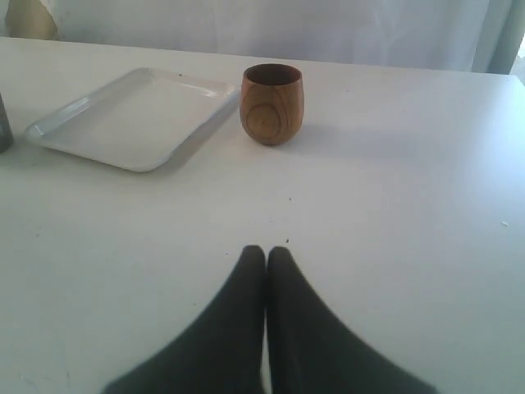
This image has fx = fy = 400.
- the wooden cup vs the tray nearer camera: wooden cup
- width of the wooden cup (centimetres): 7.2
